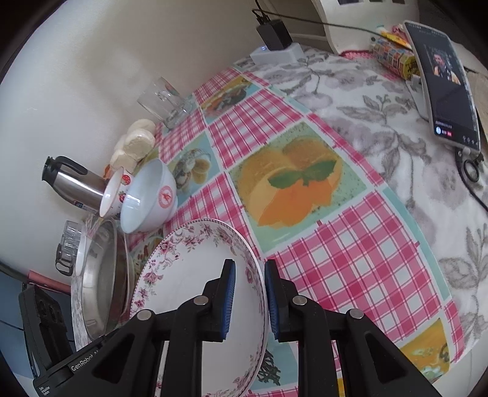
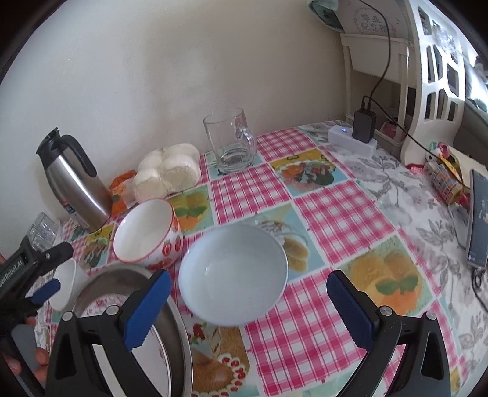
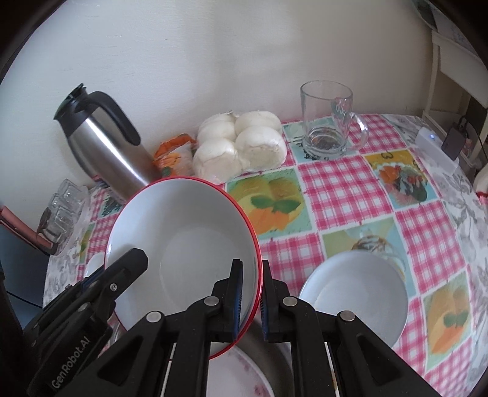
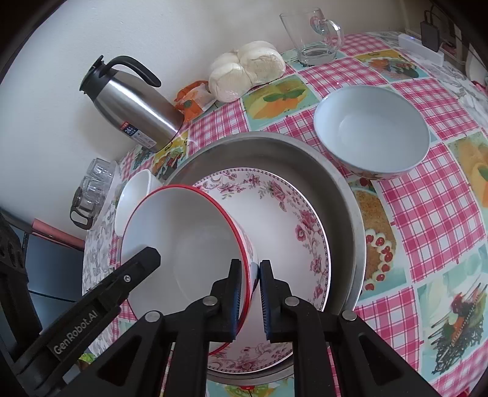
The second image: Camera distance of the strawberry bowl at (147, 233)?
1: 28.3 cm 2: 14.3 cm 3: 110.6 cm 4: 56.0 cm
1: 28.3 cm
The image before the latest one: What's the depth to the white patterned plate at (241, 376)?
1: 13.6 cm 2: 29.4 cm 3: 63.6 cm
1: 13.6 cm
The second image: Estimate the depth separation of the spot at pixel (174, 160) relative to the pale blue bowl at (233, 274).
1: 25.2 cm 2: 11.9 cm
2: 11.9 cm
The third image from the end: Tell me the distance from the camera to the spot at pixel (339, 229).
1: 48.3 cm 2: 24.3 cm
2: 24.3 cm
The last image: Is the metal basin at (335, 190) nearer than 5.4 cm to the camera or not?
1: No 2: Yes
1: No
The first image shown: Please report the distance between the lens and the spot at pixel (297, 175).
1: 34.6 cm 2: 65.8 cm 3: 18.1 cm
3: 18.1 cm
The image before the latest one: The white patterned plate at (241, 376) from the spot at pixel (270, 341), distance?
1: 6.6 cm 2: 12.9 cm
2: 12.9 cm
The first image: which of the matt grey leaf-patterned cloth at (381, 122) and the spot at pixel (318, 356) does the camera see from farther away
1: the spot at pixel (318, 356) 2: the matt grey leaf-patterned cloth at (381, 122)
2: the matt grey leaf-patterned cloth at (381, 122)
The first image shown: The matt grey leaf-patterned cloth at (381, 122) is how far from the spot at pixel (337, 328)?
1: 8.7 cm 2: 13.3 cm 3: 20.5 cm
3: 20.5 cm
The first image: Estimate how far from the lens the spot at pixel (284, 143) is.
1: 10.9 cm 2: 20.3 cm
2: 20.3 cm
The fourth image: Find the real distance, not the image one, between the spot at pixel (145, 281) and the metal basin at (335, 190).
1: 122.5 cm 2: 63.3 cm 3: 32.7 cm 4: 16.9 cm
4: 16.9 cm
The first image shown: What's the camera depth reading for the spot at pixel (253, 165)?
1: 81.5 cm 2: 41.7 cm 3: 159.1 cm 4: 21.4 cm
4: 21.4 cm
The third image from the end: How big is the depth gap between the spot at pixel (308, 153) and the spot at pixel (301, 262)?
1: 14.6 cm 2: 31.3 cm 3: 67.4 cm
1: 14.6 cm
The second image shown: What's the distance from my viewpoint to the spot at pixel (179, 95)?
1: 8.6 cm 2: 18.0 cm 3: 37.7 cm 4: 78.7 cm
3: 37.7 cm
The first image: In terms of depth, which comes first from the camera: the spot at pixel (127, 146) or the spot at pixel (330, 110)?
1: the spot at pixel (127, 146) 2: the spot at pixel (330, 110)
2: the spot at pixel (330, 110)
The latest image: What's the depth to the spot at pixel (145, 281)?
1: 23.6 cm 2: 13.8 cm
2: 13.8 cm
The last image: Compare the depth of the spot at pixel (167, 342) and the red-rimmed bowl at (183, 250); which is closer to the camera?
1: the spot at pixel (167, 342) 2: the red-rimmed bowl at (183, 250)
1: the spot at pixel (167, 342)
